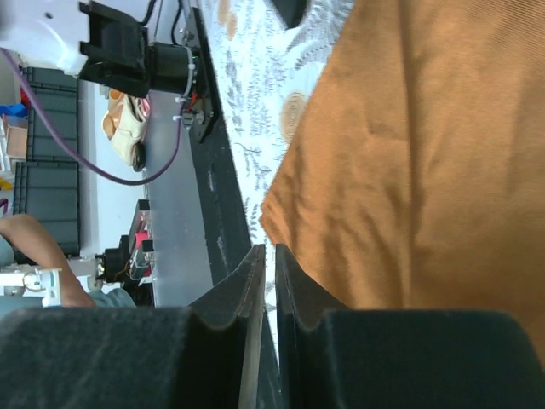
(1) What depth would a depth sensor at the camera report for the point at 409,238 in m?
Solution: about 0.169 m
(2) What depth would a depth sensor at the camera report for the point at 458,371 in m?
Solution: about 0.030 m
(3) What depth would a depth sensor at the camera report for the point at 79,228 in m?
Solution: about 2.098 m
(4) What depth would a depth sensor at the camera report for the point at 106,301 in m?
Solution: about 1.006 m
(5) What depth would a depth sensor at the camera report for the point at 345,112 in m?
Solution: about 0.208 m
